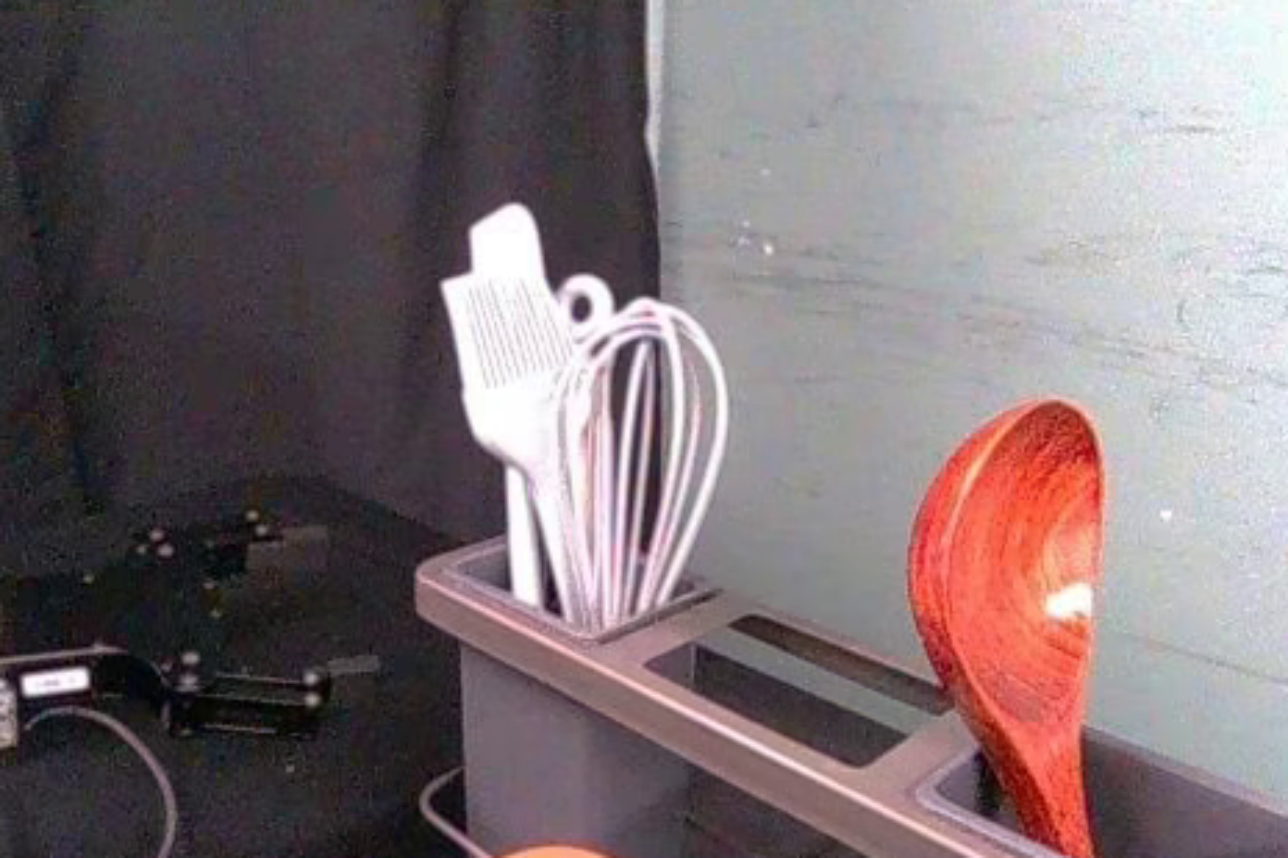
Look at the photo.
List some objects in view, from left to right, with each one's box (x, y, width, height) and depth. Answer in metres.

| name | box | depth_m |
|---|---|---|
| white spatula | [441, 264, 131, 341] | 0.292 |
| white spatula | [469, 203, 78, 405] | 0.321 |

